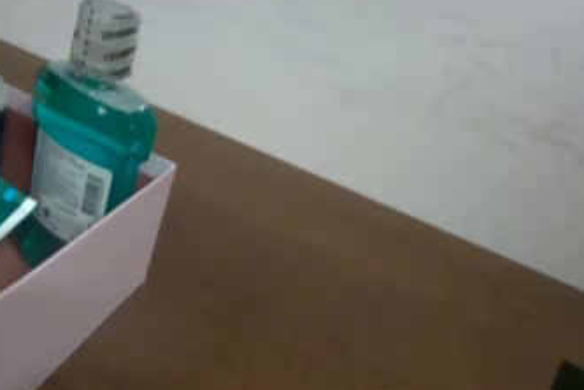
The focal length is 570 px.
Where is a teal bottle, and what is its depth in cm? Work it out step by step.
Position in the image: (95, 118)
Edges: (39, 128), (152, 142)
Apparent size = √((152 − 39)² + (142 − 128)²) = 114 px
Real size ≈ 6.5 cm
Distance from the camera = focal length × real size / apparent size = 570 × 6.5 / 114 = 32.5 cm
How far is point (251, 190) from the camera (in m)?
0.564
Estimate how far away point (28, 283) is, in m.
0.233
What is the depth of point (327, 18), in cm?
58.0
